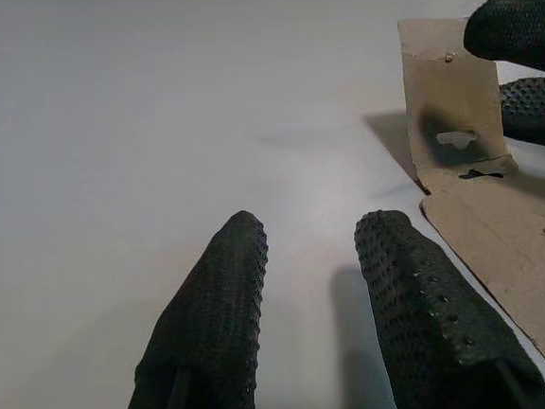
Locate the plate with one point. The camera can't see the plate from here.
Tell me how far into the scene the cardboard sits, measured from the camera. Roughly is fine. 19 centimeters
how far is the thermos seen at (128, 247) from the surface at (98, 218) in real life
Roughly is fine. I'd need a view that shows the thermos, and this one doesn't.
